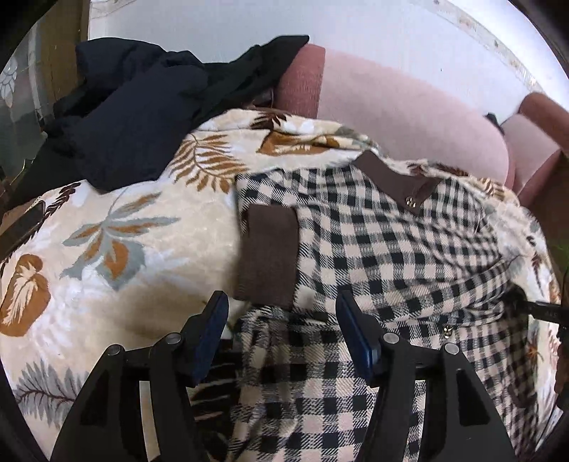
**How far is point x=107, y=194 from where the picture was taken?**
0.226 m

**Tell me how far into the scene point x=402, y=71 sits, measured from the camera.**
0.348 m

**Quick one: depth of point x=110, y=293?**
0.128 m

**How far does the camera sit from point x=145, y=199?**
0.218 m

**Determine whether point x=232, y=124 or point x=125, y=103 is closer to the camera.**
Point x=125, y=103

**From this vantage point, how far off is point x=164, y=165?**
0.265 m

